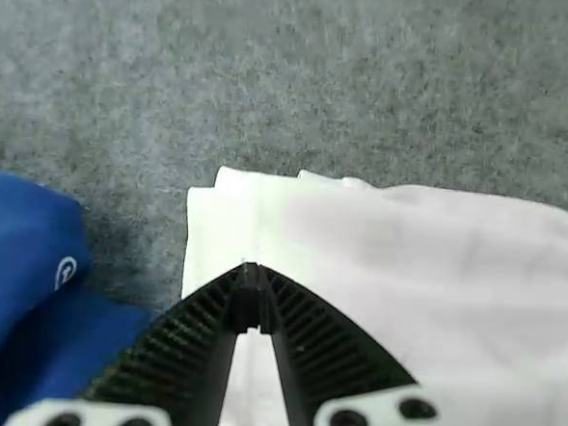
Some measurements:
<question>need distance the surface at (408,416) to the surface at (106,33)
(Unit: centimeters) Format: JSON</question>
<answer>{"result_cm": 18.3}</answer>
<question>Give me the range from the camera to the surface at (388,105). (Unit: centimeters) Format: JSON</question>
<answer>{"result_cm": 18.5}</answer>
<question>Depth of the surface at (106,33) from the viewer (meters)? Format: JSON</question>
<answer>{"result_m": 0.185}</answer>
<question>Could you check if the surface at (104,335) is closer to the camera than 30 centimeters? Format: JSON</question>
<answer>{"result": true}</answer>
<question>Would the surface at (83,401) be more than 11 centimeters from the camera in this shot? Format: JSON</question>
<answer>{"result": false}</answer>
